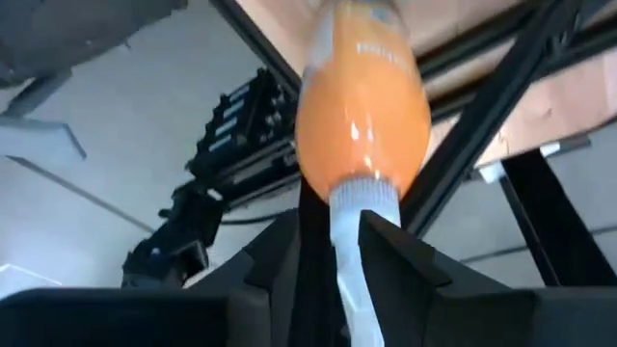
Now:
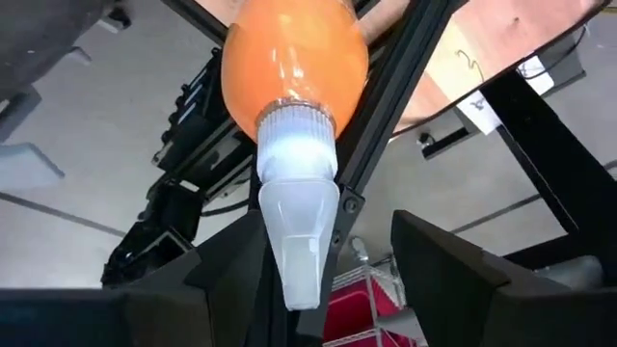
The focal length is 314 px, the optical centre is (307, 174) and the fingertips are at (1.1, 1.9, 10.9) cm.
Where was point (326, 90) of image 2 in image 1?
[393, 164]
